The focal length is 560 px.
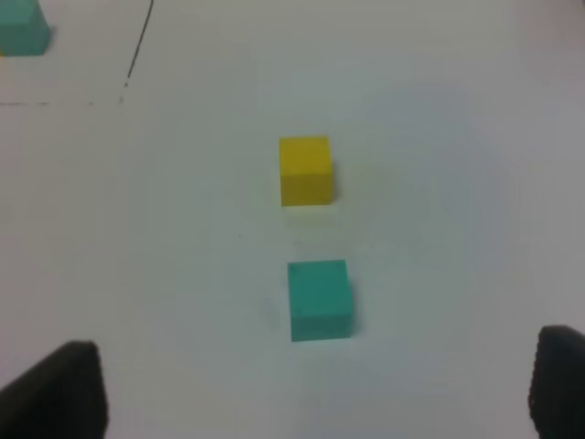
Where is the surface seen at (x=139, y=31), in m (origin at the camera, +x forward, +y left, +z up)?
(0.575, 0.159, 0.193)

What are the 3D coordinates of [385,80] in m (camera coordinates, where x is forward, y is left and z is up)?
(0.539, -0.088, 0.135)

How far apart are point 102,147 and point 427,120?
285mm

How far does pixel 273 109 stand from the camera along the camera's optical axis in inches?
20.08

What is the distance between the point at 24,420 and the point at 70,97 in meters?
0.473

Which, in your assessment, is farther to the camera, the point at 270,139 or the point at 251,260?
the point at 270,139

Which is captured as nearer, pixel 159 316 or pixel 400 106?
pixel 159 316

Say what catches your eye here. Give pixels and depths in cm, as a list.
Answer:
- yellow cube [306, 170]: 41.4 cm
- teal cube [319, 298]: 35.1 cm

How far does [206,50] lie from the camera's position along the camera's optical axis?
0.560 meters

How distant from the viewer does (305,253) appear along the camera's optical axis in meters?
0.413

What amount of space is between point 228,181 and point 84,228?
0.115 metres

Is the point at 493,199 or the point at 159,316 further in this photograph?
the point at 493,199

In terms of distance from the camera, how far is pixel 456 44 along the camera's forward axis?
0.578m

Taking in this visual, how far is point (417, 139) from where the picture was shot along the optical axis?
0.491 m

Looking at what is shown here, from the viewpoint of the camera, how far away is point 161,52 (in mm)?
555

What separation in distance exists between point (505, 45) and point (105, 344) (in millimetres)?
479

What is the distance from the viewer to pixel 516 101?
52.5 cm

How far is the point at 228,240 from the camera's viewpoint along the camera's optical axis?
41.9 centimetres
